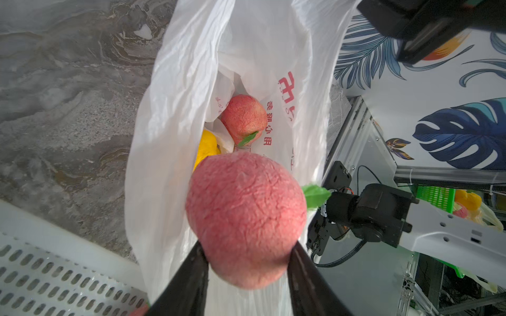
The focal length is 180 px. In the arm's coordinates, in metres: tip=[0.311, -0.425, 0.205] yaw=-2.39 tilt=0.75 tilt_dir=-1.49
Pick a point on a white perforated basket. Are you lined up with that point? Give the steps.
White perforated basket: pixel (62, 277)
Going straight down, the gripper lands at: (249, 249)
Error right in the picture ≈ -0.124 m
Error up in the picture ≈ -0.069 m
Picture right, in the arm's axes = (cos(yaw), sin(yaw)) = (cos(-2.39), sin(-2.39)) = (-0.731, -0.683)
Picture up, in the arm's axes = (-sin(yaw), cos(yaw)) = (0.683, -0.731)
Move = error right × picture right + error up × picture up = -0.124 × (-0.731, -0.683) + (-0.069) × (0.683, -0.731) = (0.044, 0.135) m
Target = tip + move = (0.311, -0.425) + (0.044, 0.135) = (0.355, -0.290) m
Distance to move = √(0.044² + 0.135²) = 0.142 m
Lined up (within 0.02 m)? 0.142 ≥ 0.02, so no
